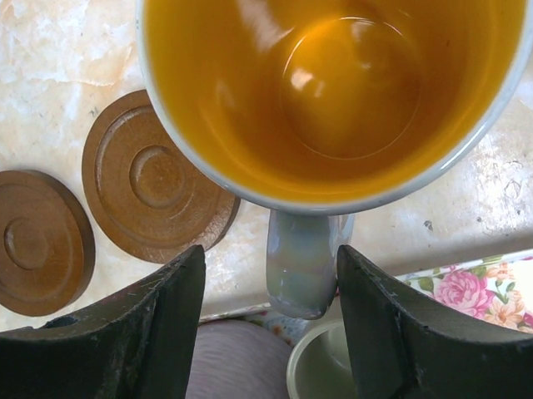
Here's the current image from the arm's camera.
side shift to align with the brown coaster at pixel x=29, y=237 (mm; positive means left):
181
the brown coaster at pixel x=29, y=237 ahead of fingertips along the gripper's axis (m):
0.069
